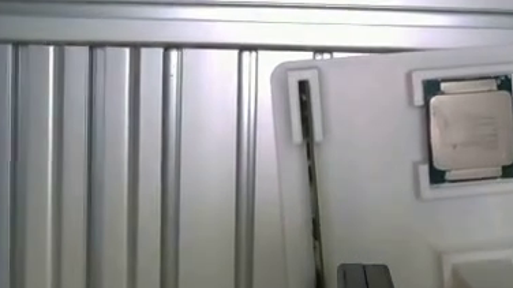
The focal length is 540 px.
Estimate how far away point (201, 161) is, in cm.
28.6
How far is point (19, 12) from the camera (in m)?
0.282
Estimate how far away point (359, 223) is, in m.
0.278
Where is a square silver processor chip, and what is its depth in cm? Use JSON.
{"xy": [472, 135], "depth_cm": 26.6}
